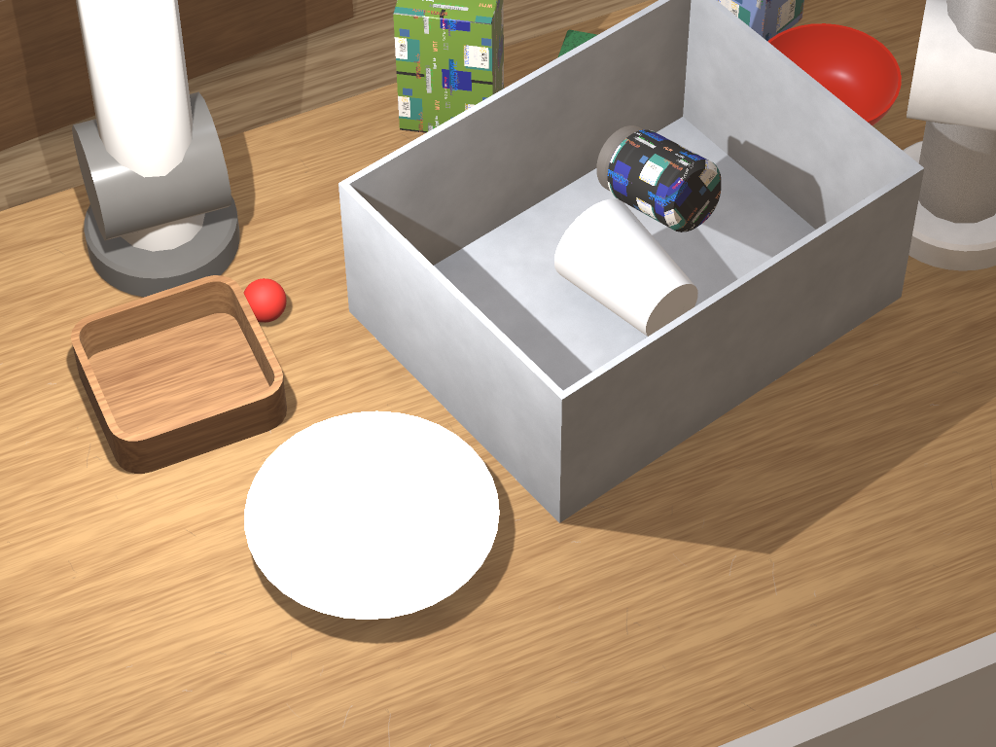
point column 617, row 4 distance from viewpoint - 353 cm
the box at column 445, row 58 depth - 235 cm
the jar at column 659, row 178 observed depth - 220 cm
the cup at column 623, row 267 depth (from camera) - 222 cm
depth of the tray at column 179, row 373 - 225 cm
the cup at column 623, row 267 / point column 847, row 244 distance - 20 cm
point column 527, row 279 depth - 231 cm
point column 847, row 244 depth value - 216 cm
